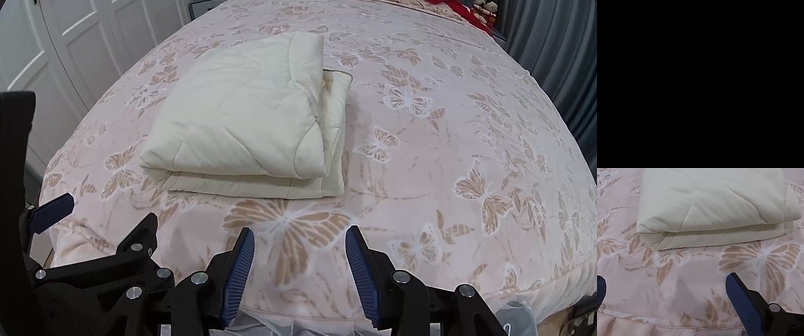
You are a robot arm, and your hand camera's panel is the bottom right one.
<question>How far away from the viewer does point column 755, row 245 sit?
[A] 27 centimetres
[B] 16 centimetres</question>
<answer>A</answer>
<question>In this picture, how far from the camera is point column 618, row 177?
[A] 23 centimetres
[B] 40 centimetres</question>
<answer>B</answer>
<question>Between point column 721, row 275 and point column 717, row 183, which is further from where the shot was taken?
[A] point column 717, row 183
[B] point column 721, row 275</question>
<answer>B</answer>
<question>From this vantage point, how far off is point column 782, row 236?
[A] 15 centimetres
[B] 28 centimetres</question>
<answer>B</answer>
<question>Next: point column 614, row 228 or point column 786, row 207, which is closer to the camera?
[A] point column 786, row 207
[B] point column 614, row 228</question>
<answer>A</answer>
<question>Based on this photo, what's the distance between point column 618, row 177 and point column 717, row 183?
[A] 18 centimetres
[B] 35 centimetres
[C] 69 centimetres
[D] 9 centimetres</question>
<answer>B</answer>
